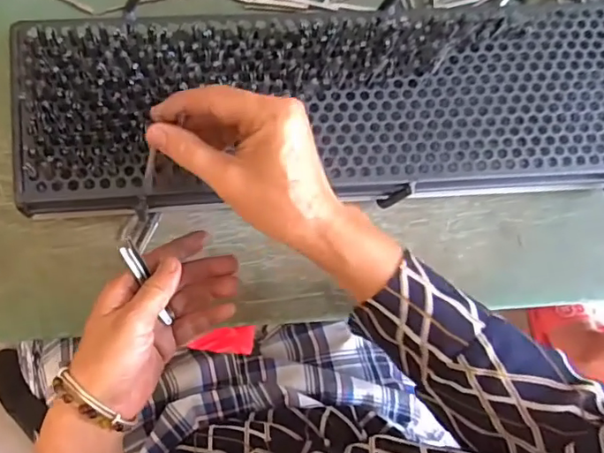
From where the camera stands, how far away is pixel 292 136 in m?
0.317

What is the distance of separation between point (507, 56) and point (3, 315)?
18.29 inches

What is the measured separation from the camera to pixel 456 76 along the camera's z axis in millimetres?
484

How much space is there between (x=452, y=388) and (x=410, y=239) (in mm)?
186

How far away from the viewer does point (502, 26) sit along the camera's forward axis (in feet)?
1.624

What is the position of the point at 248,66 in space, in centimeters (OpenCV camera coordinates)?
(-4.4, -12.0, 42.0)

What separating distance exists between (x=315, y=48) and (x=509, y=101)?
16.5 centimetres

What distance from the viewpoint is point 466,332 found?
349 millimetres

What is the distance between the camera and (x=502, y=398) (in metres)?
0.347

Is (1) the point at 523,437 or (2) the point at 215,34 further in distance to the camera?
(2) the point at 215,34

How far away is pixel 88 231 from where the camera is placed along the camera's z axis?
442 mm

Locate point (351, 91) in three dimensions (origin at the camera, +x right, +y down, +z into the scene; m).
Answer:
(0.034, -0.105, 0.455)

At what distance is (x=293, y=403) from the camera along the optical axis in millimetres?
480

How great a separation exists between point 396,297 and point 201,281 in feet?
0.455

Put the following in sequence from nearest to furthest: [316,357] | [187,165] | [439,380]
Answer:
[187,165] → [439,380] → [316,357]

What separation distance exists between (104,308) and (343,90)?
0.829 ft

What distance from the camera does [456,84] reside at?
48.2 cm

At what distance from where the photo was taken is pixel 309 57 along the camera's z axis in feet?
1.447

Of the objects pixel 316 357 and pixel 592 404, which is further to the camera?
pixel 316 357

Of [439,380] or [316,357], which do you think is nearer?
[439,380]

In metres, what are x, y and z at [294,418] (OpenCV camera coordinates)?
(-0.009, 0.163, 0.456)

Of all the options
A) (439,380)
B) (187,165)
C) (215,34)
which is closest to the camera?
(187,165)

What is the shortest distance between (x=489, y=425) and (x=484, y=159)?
214 millimetres
